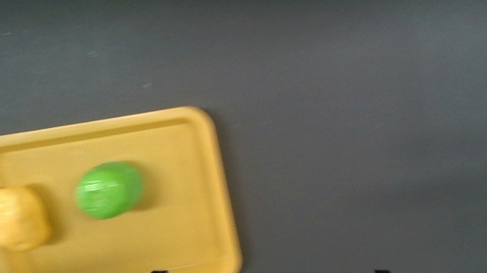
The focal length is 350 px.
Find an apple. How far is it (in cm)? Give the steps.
Pixel: (109, 189)
Opposite edges: (98, 165), (119, 214)
Size in the image = sqrt((119 - 98)^2 + (214 - 165)^2) = 53 px
Physical size: about 7.0 cm
Depth = focal length * physical size / size in the image = 350 * 7.0 / 53 = 46.2 cm
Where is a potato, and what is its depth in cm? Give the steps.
Pixel: (20, 218)
Opposite edges: (26, 187), (26, 250)
Size in the image = 250 - 187 = 63 px
Physical size: about 8.4 cm
Depth = focal length * physical size / size in the image = 350 * 8.4 / 63 = 46.7 cm
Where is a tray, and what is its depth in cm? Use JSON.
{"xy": [223, 213], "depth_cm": 50.0}
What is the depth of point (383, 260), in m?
0.558
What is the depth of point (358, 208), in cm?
53.6
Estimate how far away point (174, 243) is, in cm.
51.8
